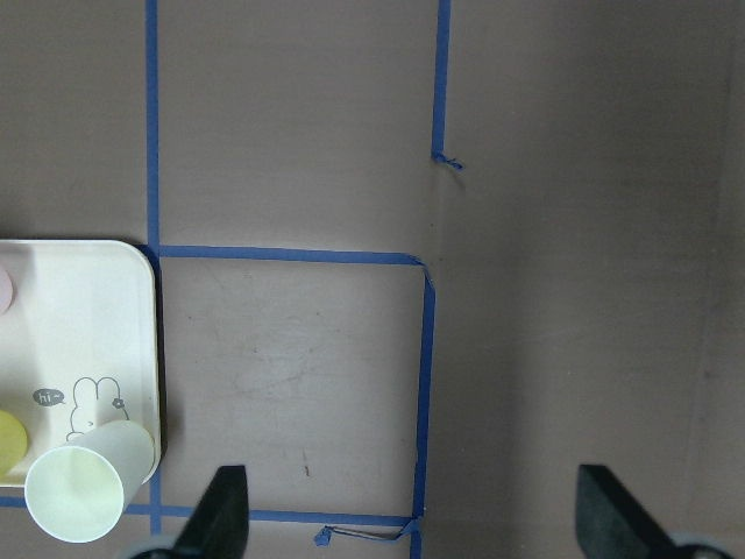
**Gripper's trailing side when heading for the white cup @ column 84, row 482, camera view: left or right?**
right

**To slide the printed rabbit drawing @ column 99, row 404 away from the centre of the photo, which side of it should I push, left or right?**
right

